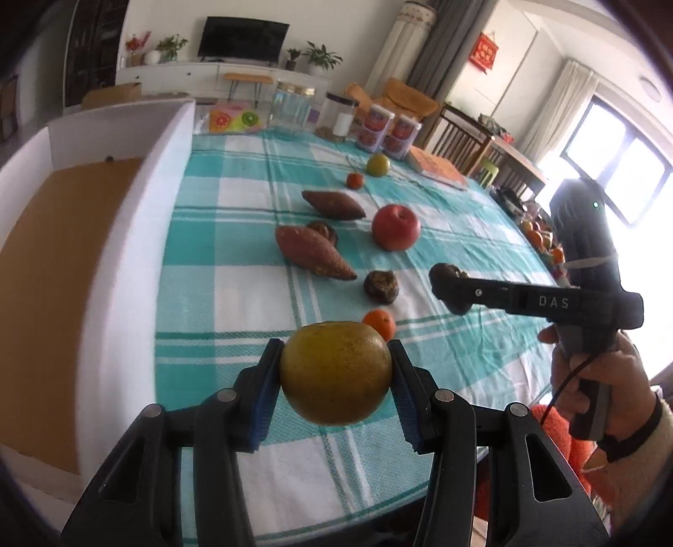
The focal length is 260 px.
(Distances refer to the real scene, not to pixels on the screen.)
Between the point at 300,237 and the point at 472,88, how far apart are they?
2.862 meters

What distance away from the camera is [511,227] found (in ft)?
2.266

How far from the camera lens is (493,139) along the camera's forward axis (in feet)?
5.213

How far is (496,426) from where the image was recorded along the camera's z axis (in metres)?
0.061

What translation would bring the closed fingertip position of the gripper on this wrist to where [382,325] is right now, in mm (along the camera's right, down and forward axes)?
(48, 10, 114)

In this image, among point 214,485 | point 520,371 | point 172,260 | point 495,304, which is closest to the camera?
point 214,485

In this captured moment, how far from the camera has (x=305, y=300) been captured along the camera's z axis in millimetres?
261

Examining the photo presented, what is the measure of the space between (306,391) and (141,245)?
15.5cm

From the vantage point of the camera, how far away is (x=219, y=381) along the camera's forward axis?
7.17 inches

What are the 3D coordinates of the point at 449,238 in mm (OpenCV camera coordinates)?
(220, -77, 457)

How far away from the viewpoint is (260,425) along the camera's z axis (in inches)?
2.79

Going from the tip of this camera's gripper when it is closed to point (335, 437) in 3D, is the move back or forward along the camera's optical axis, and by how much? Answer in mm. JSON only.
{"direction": "forward", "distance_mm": 54}

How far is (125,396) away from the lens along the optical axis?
0.308ft

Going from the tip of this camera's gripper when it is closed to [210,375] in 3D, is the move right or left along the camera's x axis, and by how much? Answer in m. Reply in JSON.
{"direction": "left", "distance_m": 0.099}

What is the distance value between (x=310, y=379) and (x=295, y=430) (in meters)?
0.123

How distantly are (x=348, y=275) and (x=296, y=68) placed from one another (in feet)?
9.376

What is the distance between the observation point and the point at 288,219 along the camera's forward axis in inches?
13.06

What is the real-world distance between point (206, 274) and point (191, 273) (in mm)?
17

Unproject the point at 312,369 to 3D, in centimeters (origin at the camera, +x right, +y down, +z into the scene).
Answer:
(-0.7, 3.3, 9.1)

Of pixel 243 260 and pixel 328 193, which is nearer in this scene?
pixel 243 260

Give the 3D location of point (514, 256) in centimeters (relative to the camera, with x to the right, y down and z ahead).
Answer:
(46.4, -5.8, 54.7)

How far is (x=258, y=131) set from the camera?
18.37 inches

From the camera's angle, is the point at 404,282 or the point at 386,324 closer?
the point at 386,324

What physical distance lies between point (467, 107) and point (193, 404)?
3.045 metres

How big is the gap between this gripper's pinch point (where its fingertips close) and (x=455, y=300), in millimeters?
108

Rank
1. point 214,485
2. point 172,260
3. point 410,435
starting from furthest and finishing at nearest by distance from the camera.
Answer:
point 172,260
point 410,435
point 214,485

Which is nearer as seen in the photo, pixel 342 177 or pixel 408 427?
pixel 408 427
